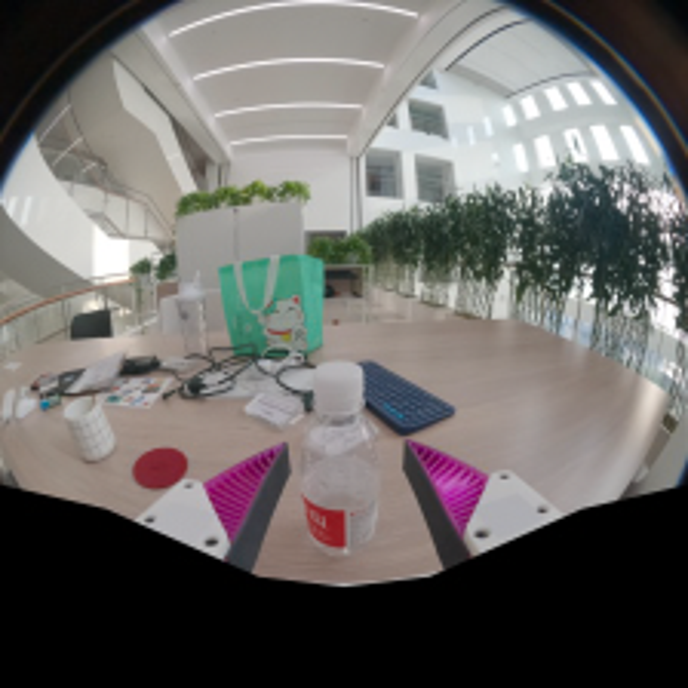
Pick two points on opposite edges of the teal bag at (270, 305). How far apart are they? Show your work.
True size ≈ 21.8 cm
Opposite edges: (270, 256), (270, 345)
Apparent size = 345 - 256 = 89 px
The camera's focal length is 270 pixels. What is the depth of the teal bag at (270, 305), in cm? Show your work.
Distance = focal length × true size / apparent size = 270 × 21.8 / 89 = 66.1 cm
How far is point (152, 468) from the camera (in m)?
0.255
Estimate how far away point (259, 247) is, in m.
2.752
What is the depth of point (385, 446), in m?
0.342
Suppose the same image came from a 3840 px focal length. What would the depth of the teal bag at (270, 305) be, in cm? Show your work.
Distance = focal length × true size / apparent size = 3840 × 21.8 / 89 = 940.6 cm
